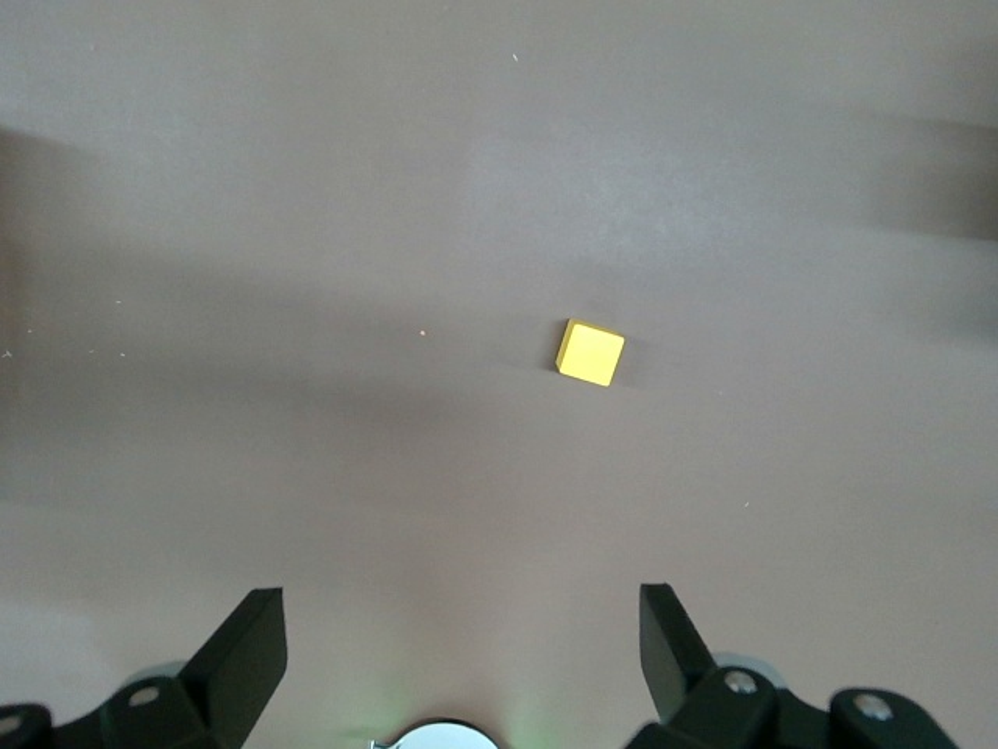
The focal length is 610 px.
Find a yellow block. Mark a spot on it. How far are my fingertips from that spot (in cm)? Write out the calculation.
Where the fingertips would meet: at (463, 596), depth ≈ 16.4 cm
Yellow block: at (590, 350), depth ≈ 56.6 cm
Ahead = object depth - fingertip depth = 56.6 - 16.4 = 40.2 cm
Right of the fingertips ≈ 9.2 cm
Down from the fingertips ≈ -8.5 cm
Distance = √(ahead² + right² + down²) = √(40.2² + 9.2² + (-8.5)²) = 42.1 cm
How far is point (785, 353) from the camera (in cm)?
61.2
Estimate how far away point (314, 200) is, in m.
0.589
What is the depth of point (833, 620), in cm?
67.7
